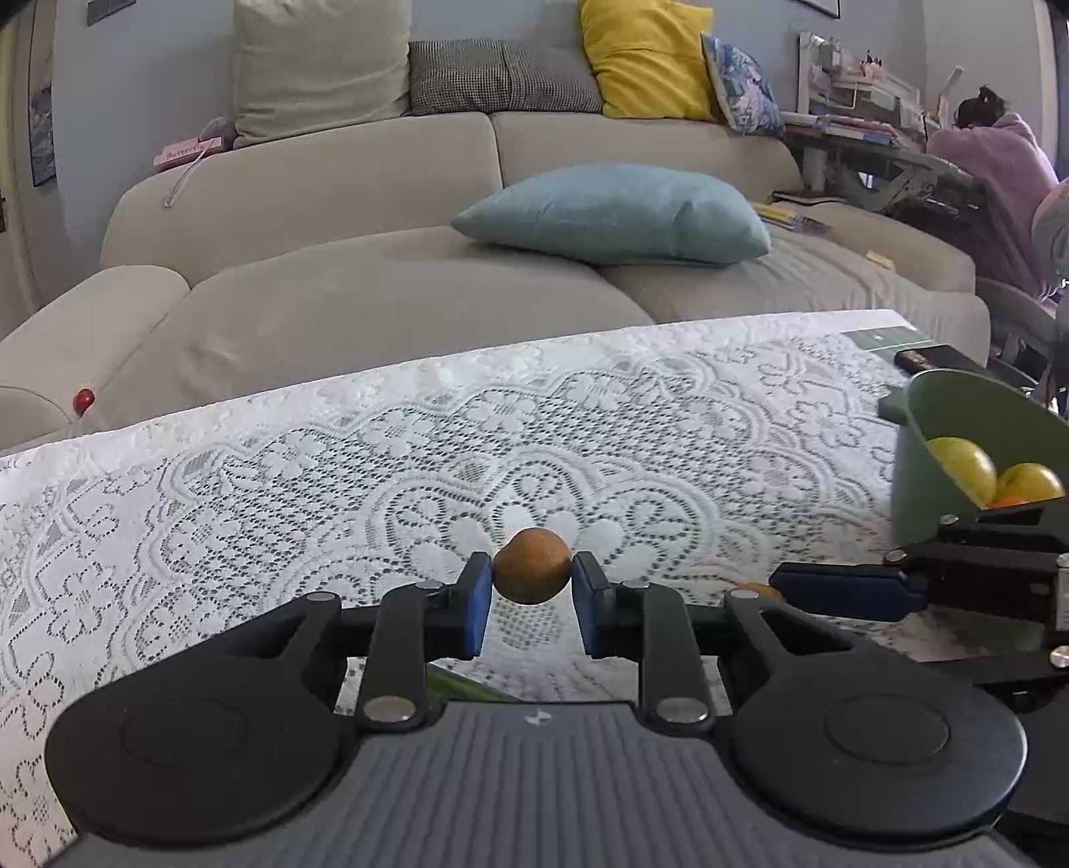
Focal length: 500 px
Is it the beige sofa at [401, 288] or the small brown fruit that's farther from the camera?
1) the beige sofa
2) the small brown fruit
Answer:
1
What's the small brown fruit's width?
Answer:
2.6 cm
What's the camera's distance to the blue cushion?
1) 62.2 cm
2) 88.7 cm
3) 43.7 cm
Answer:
1
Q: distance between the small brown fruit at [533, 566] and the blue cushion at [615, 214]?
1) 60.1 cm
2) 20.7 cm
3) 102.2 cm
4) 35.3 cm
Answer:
1
